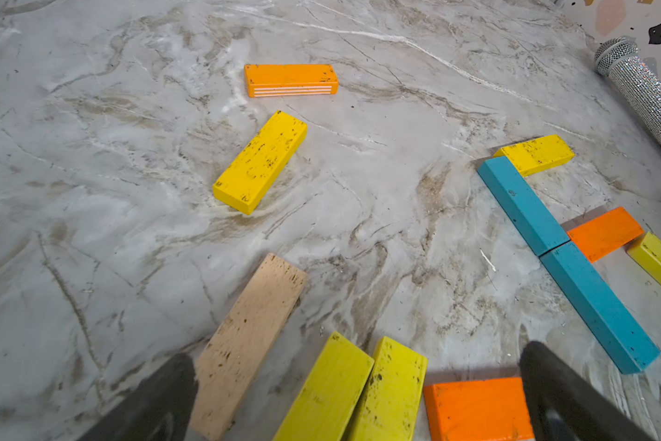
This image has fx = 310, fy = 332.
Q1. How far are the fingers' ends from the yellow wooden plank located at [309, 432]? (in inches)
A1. 3.5in

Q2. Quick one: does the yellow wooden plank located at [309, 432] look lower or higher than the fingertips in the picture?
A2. lower

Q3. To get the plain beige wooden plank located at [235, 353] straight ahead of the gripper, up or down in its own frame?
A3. down

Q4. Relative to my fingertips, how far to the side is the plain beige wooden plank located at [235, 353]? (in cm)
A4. left by 5.9cm

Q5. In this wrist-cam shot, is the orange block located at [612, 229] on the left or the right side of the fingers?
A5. right

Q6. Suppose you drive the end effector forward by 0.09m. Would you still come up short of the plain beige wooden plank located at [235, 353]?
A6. nope

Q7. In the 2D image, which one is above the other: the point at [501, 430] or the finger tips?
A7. the finger tips

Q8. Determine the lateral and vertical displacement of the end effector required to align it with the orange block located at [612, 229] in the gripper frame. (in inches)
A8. right by 9.5in, down by 2.7in

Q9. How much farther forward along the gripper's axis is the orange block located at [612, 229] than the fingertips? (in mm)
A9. 174mm

